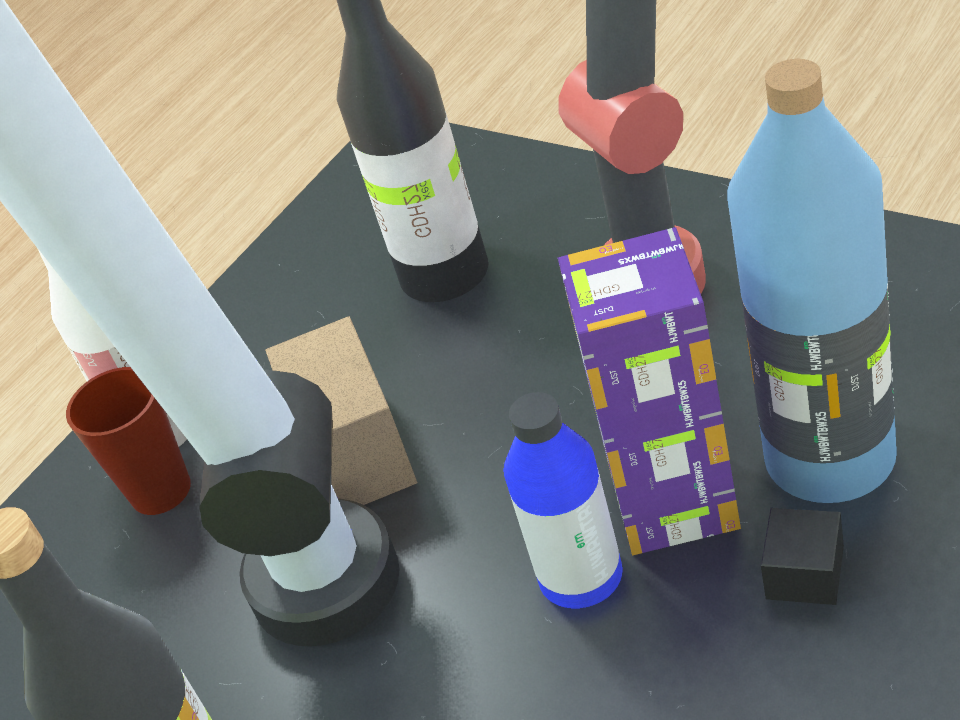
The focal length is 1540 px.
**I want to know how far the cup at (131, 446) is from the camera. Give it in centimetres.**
109 cm

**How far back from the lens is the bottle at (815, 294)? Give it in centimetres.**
89 cm

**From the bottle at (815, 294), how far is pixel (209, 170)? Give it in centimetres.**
186 cm

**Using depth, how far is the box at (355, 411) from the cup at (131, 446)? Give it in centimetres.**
16 cm

